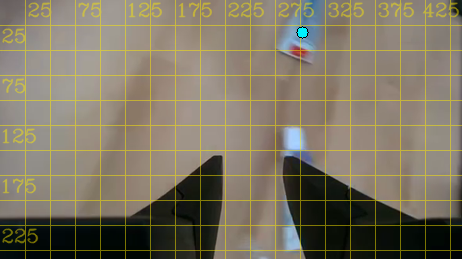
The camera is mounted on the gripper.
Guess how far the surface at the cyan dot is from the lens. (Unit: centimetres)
25.8 centimetres
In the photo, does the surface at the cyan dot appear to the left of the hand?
no
